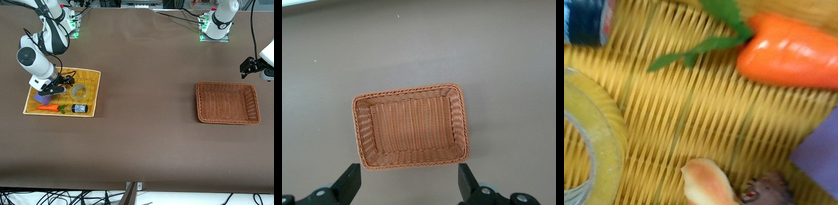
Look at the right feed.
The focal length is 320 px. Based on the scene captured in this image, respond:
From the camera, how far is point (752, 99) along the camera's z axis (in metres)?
0.234

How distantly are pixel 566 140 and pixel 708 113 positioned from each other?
0.342 ft

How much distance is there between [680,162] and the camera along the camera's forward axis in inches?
9.22

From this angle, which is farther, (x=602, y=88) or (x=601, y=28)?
(x=602, y=88)

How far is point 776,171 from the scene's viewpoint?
0.228m

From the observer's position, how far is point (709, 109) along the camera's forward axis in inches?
9.12

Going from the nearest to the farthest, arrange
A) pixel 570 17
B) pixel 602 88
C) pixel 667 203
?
pixel 570 17 < pixel 602 88 < pixel 667 203

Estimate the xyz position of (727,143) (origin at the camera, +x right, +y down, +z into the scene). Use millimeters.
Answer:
(19, 31, 239)

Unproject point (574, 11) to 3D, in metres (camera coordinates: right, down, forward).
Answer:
(-0.067, -0.049, 0.166)

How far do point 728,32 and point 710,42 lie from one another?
2.9 cm

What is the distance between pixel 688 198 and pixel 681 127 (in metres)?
0.049

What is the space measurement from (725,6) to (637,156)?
12.0 centimetres

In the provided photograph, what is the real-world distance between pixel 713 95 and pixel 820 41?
0.243 ft

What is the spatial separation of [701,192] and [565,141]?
104mm

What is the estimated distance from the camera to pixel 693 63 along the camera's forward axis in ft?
0.735

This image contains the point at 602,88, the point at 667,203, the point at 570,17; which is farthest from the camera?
the point at 667,203

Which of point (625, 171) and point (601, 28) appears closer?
point (601, 28)

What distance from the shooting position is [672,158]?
0.233 meters

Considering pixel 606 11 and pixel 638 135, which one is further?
pixel 638 135

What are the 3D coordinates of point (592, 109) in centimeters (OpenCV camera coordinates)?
(-6.1, 0.4, 17.6)

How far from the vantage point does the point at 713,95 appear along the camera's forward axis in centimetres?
23.2

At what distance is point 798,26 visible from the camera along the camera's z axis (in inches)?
7.96

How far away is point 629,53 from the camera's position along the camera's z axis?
22.1 cm
